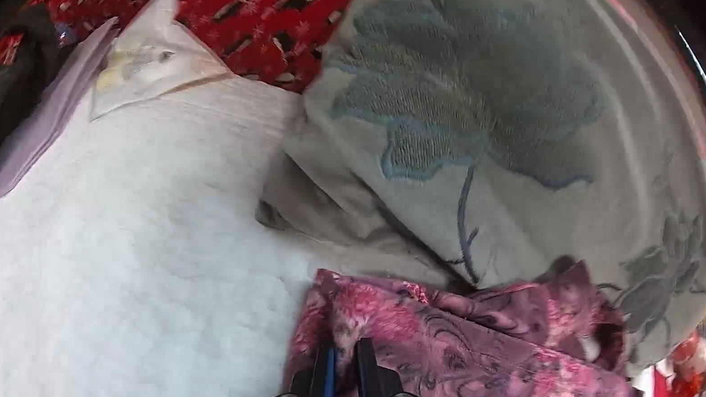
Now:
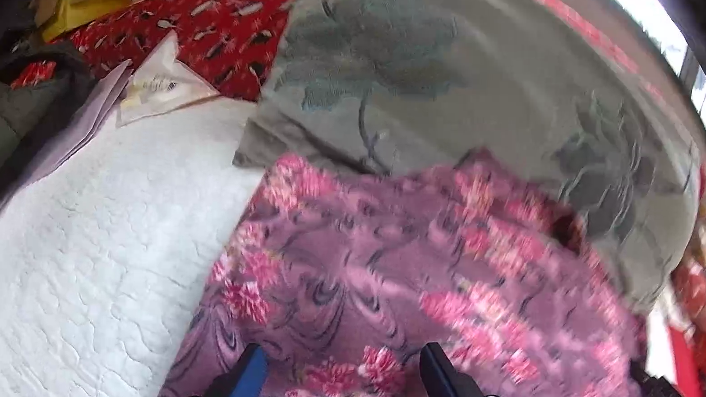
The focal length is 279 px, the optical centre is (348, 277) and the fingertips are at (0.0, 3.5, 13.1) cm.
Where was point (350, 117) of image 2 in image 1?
[447, 198]
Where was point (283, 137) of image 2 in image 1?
[342, 202]
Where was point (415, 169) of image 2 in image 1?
[504, 281]
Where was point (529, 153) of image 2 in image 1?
[611, 260]
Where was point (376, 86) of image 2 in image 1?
[488, 150]
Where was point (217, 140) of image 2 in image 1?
[230, 167]
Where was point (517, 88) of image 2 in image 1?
[632, 191]
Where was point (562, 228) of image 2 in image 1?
[606, 332]
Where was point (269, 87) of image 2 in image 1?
[319, 104]
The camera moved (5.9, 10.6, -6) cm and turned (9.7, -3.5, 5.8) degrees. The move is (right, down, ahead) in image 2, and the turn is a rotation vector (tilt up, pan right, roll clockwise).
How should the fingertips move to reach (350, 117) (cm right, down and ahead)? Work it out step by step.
Match in image 1: (447, 198)
Lens distortion: too large to triangulate
Estimated depth ≈ 20.5 cm
Right of the camera ≈ 0.2 cm
Down from the camera ≈ -13.3 cm
From the fingertips = (right, down, depth) − fingertips = (0.2, -13.3, 20.5) − (0.0, 3.5, 13.1) = (0.2, -16.8, 7.4) cm
Between the fingers? no
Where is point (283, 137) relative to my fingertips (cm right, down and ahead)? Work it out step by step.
Match in image 1: (342, 202)
Lens distortion: too large to triangulate
Estimated depth ≈ 21.5 cm
Right of the camera ≈ -5.6 cm
Down from the camera ≈ -12.2 cm
From the fingertips = (right, down, depth) − fingertips = (-5.6, -12.2, 21.5) − (0.0, 3.5, 13.1) = (-5.6, -15.7, 8.4) cm
Between the fingers? no
